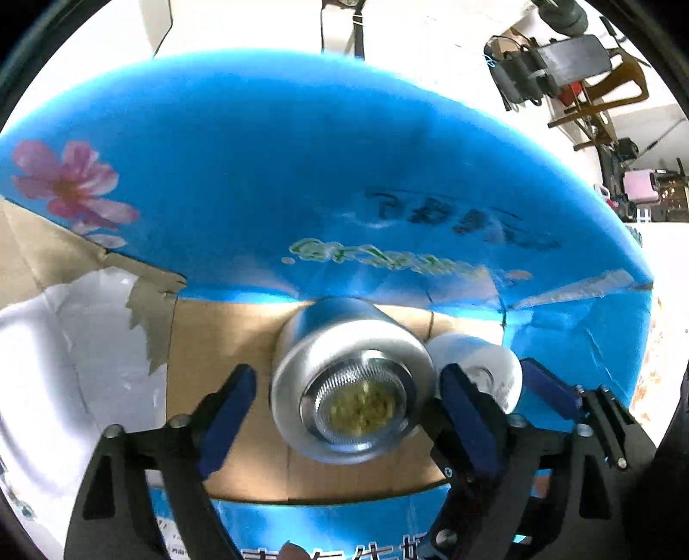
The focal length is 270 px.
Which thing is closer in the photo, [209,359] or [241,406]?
[241,406]

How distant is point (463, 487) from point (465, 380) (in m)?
0.047

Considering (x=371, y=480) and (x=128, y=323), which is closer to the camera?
(x=128, y=323)

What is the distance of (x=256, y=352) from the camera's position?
154 millimetres

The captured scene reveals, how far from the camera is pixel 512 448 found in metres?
0.065

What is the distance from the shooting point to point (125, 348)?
11.0 cm

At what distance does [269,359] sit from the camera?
157 mm

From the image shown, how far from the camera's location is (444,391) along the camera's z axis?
10.8 cm

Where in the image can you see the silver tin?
(350, 383)

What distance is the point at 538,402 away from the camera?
0.503 feet

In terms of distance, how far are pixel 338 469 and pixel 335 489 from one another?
24 millimetres

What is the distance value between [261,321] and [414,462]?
17.0 centimetres

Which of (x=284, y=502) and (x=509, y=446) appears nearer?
(x=509, y=446)

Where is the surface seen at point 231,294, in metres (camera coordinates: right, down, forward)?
(-0.069, 0.000, 0.146)

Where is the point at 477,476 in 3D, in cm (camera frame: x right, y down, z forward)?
(4.3, 6.0, 6.4)

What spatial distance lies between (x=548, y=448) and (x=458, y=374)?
0.175 ft

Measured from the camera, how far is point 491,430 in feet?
0.240

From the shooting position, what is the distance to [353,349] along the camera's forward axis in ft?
0.347

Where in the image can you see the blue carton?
[344, 180]
